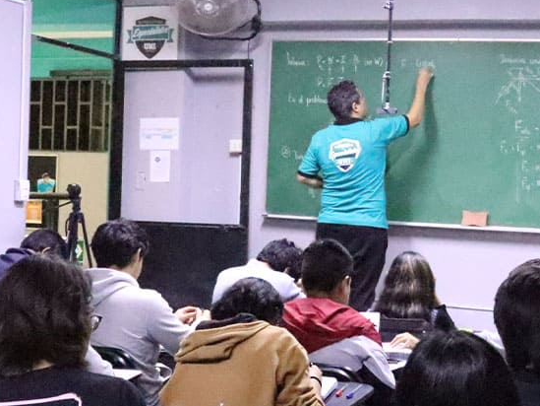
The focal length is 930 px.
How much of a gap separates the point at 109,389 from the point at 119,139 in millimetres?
4931

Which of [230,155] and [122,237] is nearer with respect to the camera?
[122,237]

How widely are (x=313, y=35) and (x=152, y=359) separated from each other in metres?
3.19

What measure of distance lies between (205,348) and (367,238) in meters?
3.05

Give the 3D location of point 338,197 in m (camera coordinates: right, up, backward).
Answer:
(0.42, 0.03, -5.59)

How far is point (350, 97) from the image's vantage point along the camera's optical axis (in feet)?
18.2

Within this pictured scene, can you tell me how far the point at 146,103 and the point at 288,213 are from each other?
1.29 meters

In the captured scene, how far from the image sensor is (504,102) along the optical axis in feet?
18.1

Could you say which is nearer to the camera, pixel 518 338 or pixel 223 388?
pixel 518 338

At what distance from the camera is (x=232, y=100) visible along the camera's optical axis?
624 cm

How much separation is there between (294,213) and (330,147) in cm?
67

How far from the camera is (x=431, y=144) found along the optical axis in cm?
569

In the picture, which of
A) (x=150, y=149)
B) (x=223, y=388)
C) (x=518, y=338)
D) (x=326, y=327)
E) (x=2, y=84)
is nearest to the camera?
(x=518, y=338)

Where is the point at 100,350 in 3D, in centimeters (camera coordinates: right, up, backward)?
(-55, -48, -308)

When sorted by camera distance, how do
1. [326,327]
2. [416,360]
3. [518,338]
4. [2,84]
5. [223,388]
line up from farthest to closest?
[2,84]
[326,327]
[223,388]
[518,338]
[416,360]

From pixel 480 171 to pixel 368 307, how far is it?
3.52 ft

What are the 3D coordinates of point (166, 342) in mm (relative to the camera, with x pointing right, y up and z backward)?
(-358, -485, -3253)

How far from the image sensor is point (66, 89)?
8075mm

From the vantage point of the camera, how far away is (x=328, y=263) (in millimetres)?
3400

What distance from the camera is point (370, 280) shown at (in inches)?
218

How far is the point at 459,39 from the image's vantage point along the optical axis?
5.61 m

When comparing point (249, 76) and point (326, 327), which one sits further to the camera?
point (249, 76)

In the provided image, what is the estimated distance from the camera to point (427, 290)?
14.6 ft
